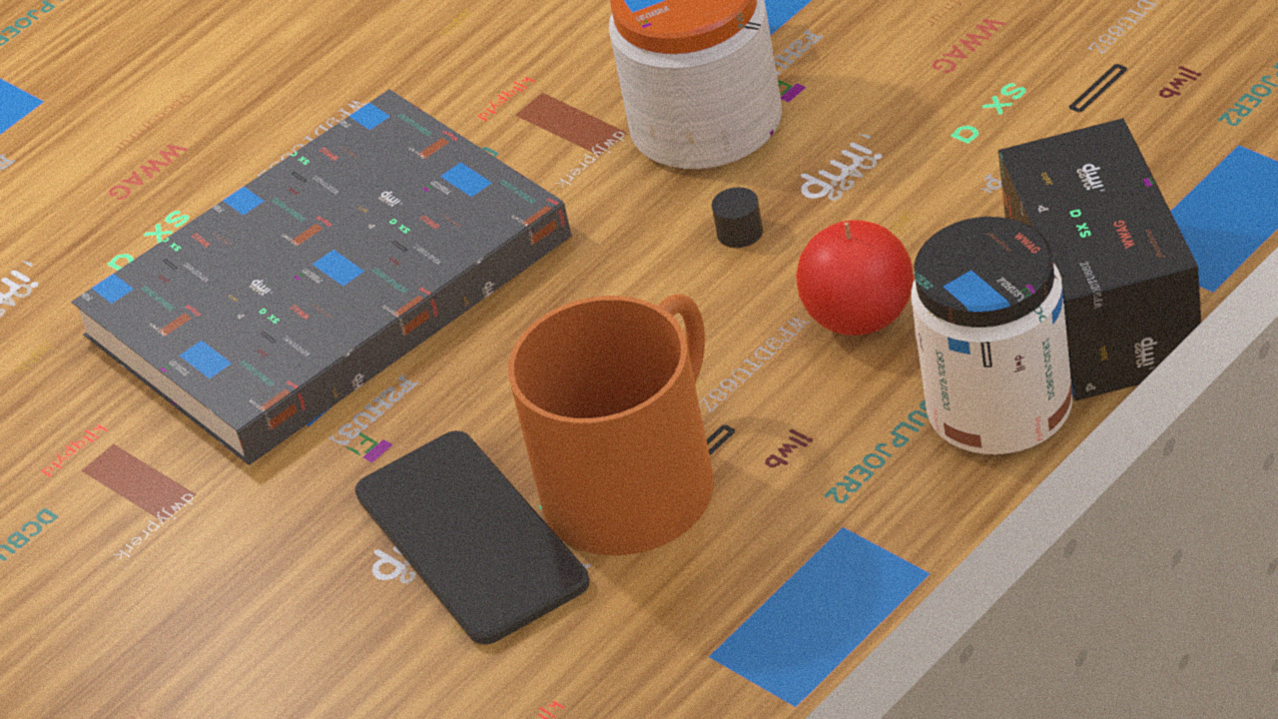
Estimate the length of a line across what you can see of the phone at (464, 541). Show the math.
Physical span ≈ 7.0 cm
Edges: (421, 577), (521, 495)
Apparent span = √((521 − 421)² + (577 − 495)²) = 129 px
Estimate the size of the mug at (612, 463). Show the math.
Physical span ≈ 13.2 cm
Edges: (603, 296), (618, 555)
Apparent span = √((618 − 603)² + (555 − 296)²) = 259 px
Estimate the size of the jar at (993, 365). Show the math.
Physical span ≈ 12.1 cm
Edges: (979, 216), (1002, 452)
Apparent span = √((1002 − 979)² + (452 − 216)²) = 237 px
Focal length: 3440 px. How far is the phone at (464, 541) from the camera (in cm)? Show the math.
Distance from the camera = focal length × physical span / apparent span = 3440 × 7.0 / 129 = 186.7 cm
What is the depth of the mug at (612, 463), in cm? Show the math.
Distance from the camera = focal length × physical span / apparent span = 3440 × 13.2 / 259 = 175.3 cm
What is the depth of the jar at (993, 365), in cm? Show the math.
Distance from the camera = focal length × physical span / apparent span = 3440 × 12.1 / 237 = 175.6 cm
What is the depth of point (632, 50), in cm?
191.4
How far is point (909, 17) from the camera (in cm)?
203.0
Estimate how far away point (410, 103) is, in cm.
200.2
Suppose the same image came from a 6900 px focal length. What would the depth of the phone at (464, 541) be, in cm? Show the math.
Distance from the camera = focal length × physical span / apparent span = 6900 × 7.0 / 129 = 374.4 cm
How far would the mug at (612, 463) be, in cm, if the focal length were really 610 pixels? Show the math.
Distance from the camera = focal length × physical span / apparent span = 610 × 13.2 / 259 = 31.1 cm
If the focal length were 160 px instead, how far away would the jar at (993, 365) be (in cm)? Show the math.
Distance from the camera = focal length × physical span / apparent span = 160 × 12.1 / 237 = 8.2 cm
